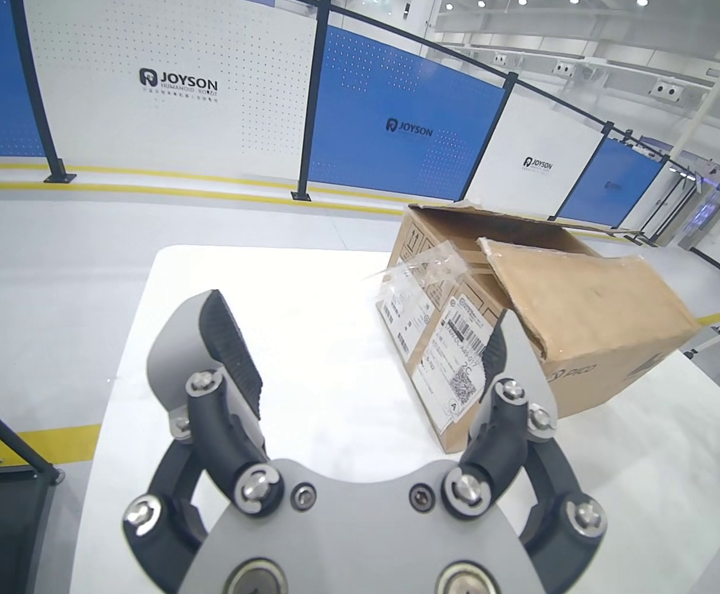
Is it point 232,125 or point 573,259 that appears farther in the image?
point 232,125

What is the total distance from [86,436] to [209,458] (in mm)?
991

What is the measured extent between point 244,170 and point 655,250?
514.6 centimetres

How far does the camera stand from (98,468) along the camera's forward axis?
211mm

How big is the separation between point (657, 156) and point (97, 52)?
495.0 cm

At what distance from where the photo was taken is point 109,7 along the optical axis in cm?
120.7

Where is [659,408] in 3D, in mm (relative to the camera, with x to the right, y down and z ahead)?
(490, 183, 418)

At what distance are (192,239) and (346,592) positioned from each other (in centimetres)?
169.6

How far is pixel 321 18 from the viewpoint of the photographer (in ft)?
4.950

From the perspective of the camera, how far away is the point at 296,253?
19.87 inches

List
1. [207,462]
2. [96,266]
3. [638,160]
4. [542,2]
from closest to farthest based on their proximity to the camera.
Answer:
[207,462], [96,266], [638,160], [542,2]

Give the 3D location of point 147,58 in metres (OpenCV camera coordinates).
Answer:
(-1.122, -1.254, 1.389)

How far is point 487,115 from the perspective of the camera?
2156 millimetres

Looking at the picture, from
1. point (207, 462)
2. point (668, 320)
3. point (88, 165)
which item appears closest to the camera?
point (207, 462)

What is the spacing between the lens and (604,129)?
2502 mm

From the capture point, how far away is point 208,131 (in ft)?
5.648

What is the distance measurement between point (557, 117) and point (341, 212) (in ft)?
6.708

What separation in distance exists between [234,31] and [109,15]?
1.944ft

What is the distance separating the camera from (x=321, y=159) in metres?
2.040

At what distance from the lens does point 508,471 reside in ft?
0.210

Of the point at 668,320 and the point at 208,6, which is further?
the point at 208,6

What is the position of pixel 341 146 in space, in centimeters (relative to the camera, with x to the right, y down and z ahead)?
(-12.9, -108.0, 201.8)

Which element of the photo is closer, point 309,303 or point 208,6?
point 309,303
